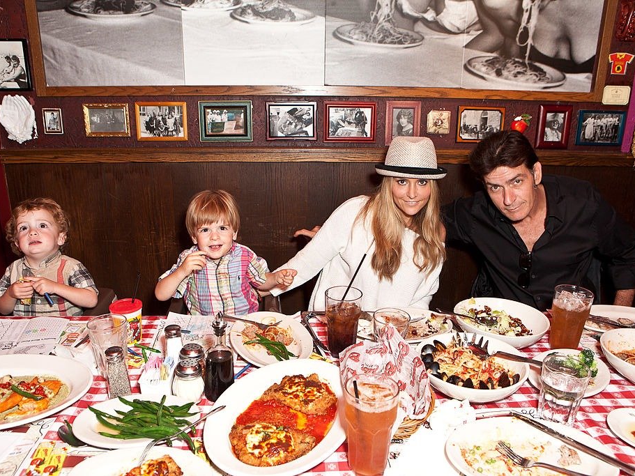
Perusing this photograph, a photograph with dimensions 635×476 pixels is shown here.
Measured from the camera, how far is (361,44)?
2881 millimetres

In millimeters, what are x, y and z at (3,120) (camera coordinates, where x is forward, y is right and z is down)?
(2902, -2075, -775)

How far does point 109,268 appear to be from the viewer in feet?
10.5

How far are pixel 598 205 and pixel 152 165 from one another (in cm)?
270

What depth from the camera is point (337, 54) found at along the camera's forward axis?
2.89 meters

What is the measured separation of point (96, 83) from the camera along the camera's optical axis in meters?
2.87

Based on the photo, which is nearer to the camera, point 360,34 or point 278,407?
point 278,407

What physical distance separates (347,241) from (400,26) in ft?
4.90

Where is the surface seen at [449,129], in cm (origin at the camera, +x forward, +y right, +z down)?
(311, 92, -75)

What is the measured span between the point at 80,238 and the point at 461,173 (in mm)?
2734

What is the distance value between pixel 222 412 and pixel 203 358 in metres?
0.18

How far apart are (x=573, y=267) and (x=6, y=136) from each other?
3.60m

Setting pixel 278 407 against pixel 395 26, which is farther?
pixel 395 26

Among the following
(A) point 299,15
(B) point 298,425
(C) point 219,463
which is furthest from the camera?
(A) point 299,15

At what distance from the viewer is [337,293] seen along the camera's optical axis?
62.4 inches

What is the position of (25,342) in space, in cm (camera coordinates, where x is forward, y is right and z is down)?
(158, -105, 38)

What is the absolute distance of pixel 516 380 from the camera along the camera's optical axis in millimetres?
1325

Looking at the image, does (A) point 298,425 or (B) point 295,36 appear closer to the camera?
(A) point 298,425

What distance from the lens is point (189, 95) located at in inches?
115

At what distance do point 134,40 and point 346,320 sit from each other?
239 cm

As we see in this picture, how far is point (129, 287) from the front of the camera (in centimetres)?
327

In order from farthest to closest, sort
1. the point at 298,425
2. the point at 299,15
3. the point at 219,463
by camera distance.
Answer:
the point at 299,15
the point at 298,425
the point at 219,463

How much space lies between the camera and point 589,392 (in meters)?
1.33
